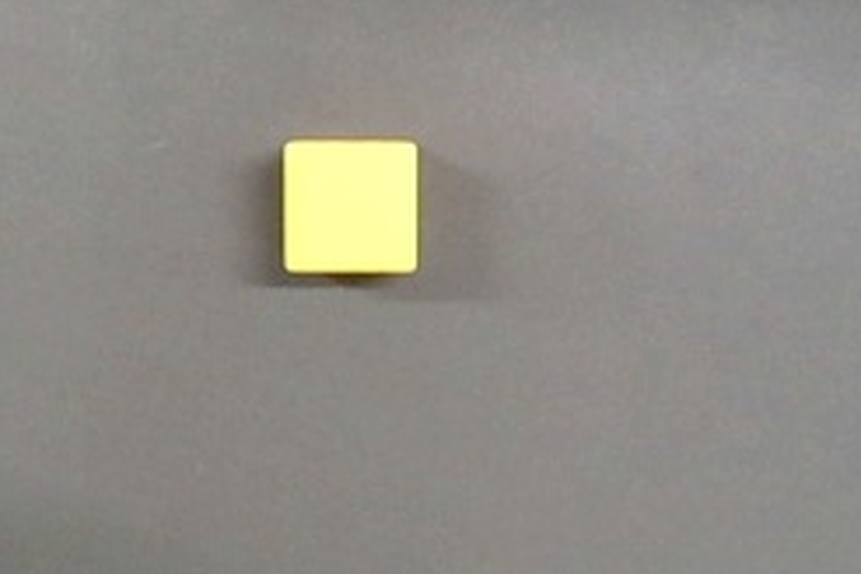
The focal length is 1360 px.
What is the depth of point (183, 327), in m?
0.575
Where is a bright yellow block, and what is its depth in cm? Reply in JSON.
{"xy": [355, 187], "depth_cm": 51.9}
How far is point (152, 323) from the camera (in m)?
0.575
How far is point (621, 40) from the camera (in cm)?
55.6
